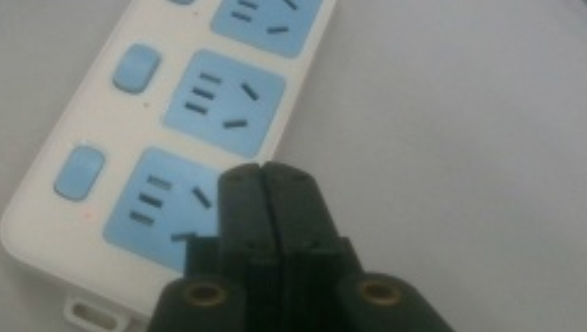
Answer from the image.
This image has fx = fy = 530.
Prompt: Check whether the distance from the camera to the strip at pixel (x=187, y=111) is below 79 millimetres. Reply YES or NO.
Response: NO.

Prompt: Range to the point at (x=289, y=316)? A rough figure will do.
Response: 8 centimetres.

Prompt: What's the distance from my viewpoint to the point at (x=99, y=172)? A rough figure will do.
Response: 16 centimetres.

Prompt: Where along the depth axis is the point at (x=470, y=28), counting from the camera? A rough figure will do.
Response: 25 centimetres.

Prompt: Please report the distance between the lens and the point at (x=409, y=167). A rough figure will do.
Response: 21 centimetres.

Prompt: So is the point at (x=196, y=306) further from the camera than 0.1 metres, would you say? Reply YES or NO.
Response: NO.

